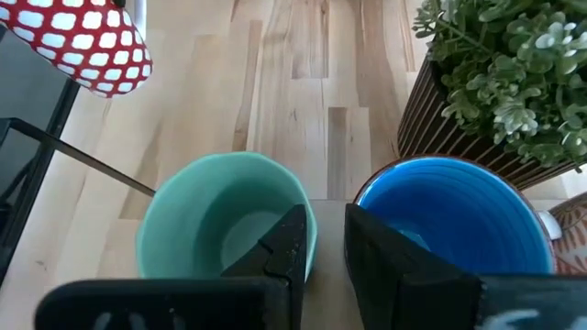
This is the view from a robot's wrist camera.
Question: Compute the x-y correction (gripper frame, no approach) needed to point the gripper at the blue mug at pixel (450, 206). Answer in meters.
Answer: 0.072 meters to the right, then 0.021 meters down

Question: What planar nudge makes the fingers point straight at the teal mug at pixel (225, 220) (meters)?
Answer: 0.061 meters to the left, then 0.050 meters down

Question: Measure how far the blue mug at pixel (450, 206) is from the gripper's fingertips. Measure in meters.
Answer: 0.088 meters

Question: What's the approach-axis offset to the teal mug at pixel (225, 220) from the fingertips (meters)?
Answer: 0.081 meters

